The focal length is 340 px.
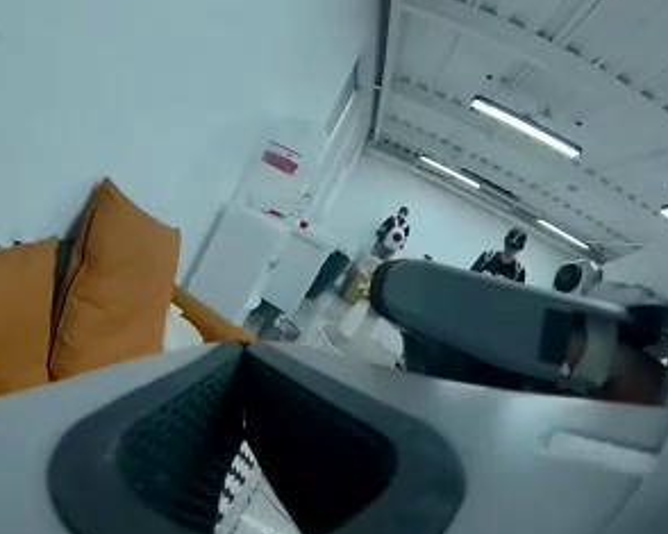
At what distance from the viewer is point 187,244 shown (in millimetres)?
1356

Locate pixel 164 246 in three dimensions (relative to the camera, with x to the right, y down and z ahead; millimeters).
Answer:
(-477, -43, 902)

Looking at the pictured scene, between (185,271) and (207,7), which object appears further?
(185,271)

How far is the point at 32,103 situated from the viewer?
40.2 cm

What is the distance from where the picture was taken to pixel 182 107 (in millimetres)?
837

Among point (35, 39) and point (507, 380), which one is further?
point (35, 39)

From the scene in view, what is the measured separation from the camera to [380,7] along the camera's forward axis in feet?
8.087

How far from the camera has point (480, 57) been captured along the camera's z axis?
2818mm

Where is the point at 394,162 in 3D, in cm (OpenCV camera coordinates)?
(113.9, -184.2, 611.5)

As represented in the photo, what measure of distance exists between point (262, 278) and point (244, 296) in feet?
0.389

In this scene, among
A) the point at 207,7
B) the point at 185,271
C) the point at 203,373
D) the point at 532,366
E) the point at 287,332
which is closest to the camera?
the point at 203,373

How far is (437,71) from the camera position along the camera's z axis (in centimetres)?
342.3

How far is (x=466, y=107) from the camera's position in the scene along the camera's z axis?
3.980 metres

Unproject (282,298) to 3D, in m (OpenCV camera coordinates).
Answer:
(-0.365, 0.239, 2.542)

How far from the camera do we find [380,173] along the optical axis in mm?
6087

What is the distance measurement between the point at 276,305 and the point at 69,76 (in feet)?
7.199

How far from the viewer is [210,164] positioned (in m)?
1.177

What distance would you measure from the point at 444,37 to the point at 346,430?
354.0 centimetres

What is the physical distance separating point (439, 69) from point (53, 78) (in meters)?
3.833

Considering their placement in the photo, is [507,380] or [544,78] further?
[544,78]

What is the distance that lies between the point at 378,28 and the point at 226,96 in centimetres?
246.6

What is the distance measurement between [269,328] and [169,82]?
170.1 cm

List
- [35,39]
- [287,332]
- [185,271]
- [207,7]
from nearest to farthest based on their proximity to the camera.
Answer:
[35,39] → [207,7] → [185,271] → [287,332]
